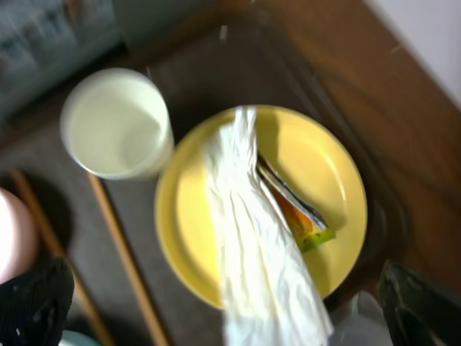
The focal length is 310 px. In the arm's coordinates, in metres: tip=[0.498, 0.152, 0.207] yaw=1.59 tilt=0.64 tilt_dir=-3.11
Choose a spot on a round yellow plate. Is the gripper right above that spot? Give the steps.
Round yellow plate: at (300, 148)
Going straight down, the gripper lands at: (225, 254)
Gap right in the picture ≈ 0.074 m
Gap up in the picture ≈ 0.102 m
Picture right, in the arm's axes = (cos(yaw), sin(yaw)) = (cos(1.59), sin(1.59)) = (-0.019, 1.000)
Picture up, in the arm's axes = (-sin(yaw), cos(yaw)) = (-1.000, -0.019)
Move = gap right × picture right + gap up × picture up = 0.074 × (-0.019, 1.000) + 0.102 × (-1.000, -0.019) = (-0.103, 0.072) m
Goal = tip + move = (0.498, 0.152) + (-0.103, 0.072) = (0.395, 0.224) m
Distance to move = √((-0.103)² + 0.072²) = 0.126 m
Lined up (within 0.02 m)? 0.126 ≥ 0.02, so no
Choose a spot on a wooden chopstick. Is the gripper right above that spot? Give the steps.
Wooden chopstick: at (48, 235)
Going straight down, the gripper lands at: (225, 254)
Gap right in the picture ≈ -0.175 m
Gap up in the picture ≈ 0.015 m
Picture right, in the arm's axes = (cos(yaw), sin(yaw)) = (cos(1.59), sin(1.59)) = (-0.019, 1.000)
Picture up, in the arm's axes = (-sin(yaw), cos(yaw)) = (-1.000, -0.019)
Move = gap right × picture right + gap up × picture up = -0.175 × (-0.019, 1.000) + 0.015 × (-1.000, -0.019) = (-0.012, -0.175) m
Goal = tip + move = (0.498, 0.152) + (-0.012, -0.175) = (0.486, -0.023) m
Distance to move = √((-0.012)² + (-0.175)²) = 0.175 m
Lined up (within 0.02 m)? 0.175 ≥ 0.02, so no
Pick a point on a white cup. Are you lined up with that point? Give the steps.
White cup: at (114, 121)
Going straight down, the gripper lands at: (225, 254)
Gap right in the picture ≈ -0.089 m
Gap up in the picture ≈ 0.107 m
Picture right, in the arm's axes = (cos(yaw), sin(yaw)) = (cos(1.59), sin(1.59)) = (-0.019, 1.000)
Picture up, in the arm's axes = (-sin(yaw), cos(yaw)) = (-1.000, -0.019)
Move = gap right × picture right + gap up × picture up = -0.089 × (-0.019, 1.000) + 0.107 × (-1.000, -0.019) = (-0.105, -0.091) m
Goal = tip + move = (0.498, 0.152) + (-0.105, -0.091) = (0.393, 0.061) m
Distance to move = √((-0.105)² + (-0.091)²) = 0.139 m
Lined up (within 0.02 m)? 0.139 ≥ 0.02, so no
